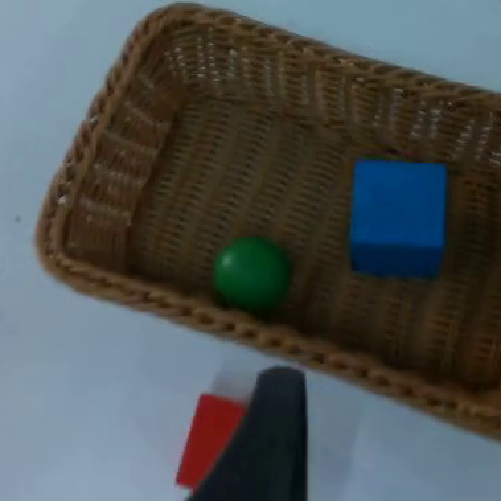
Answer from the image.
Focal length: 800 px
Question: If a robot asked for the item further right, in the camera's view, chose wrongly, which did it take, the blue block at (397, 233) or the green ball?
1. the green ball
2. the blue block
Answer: 1. the green ball

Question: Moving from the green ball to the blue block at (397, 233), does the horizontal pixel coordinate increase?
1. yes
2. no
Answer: 1. yes

